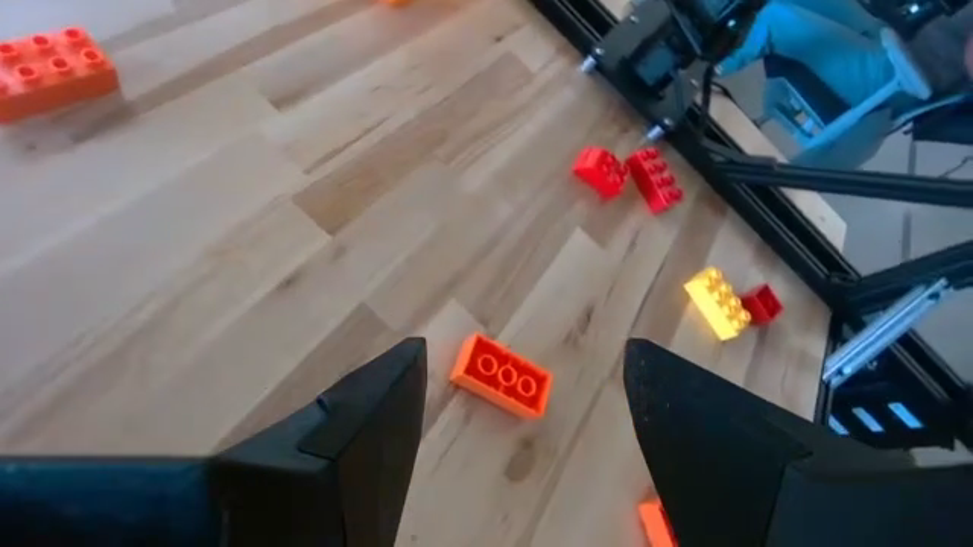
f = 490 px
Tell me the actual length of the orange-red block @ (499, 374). 2.8 in
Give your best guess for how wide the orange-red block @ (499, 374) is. 1.4 in
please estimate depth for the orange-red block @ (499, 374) 12.9 in
